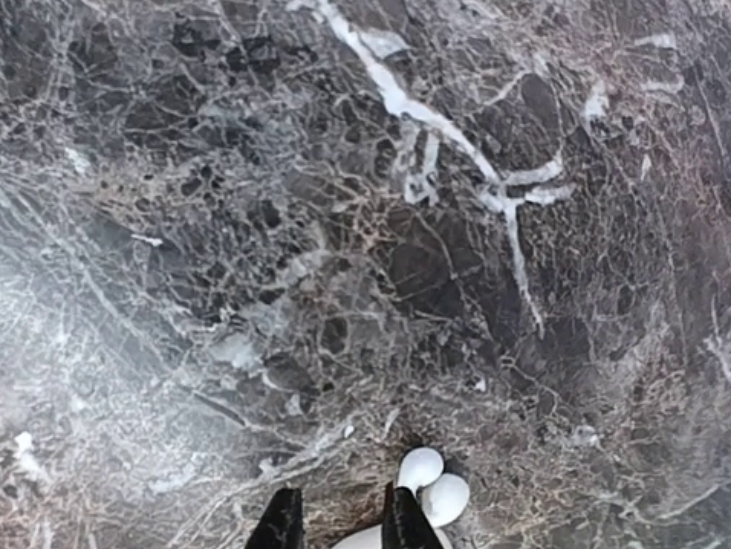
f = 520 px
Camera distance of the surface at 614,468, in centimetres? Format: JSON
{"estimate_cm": 19.1}

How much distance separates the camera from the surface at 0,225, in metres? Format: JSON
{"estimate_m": 0.121}

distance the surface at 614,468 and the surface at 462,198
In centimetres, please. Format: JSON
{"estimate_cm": 13.3}

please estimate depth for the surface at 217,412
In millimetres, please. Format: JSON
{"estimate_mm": 147}

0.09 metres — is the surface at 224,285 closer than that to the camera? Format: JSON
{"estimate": false}

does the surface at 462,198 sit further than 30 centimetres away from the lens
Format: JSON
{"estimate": false}

